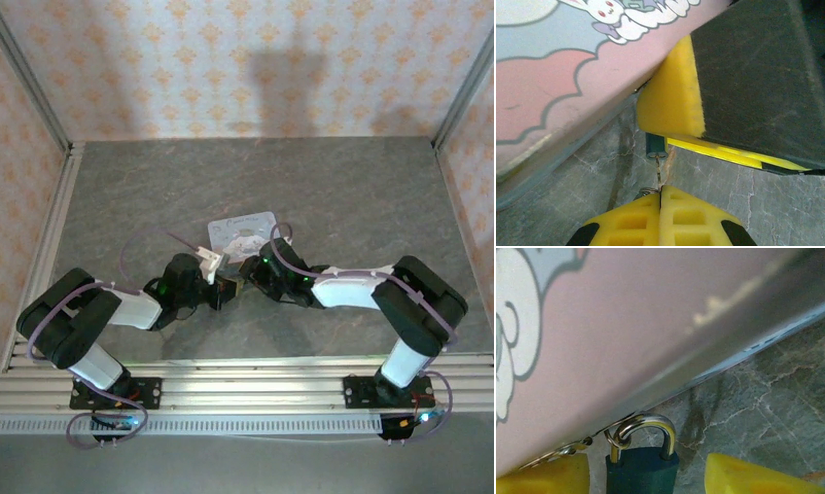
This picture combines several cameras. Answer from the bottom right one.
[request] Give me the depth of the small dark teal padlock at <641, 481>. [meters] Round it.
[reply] 0.10
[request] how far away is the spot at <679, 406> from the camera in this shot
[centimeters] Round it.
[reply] 12
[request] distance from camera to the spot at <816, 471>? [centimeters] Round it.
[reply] 9
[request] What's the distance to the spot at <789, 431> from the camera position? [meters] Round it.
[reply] 0.09
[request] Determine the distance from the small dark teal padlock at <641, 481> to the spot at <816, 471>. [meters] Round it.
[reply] 0.06
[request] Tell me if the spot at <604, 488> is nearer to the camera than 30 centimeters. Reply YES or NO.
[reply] YES.
